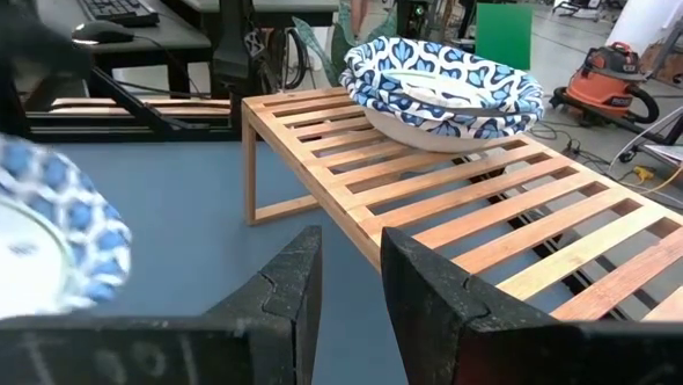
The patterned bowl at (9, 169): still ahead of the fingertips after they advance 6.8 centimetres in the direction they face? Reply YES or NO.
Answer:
YES
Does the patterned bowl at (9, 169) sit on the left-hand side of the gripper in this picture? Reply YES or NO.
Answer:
YES
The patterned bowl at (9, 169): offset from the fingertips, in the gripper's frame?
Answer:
left 23.0 centimetres, down 3.3 centimetres, forward 15.8 centimetres
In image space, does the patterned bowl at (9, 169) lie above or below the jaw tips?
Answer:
above
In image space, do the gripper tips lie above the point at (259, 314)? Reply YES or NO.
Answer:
YES
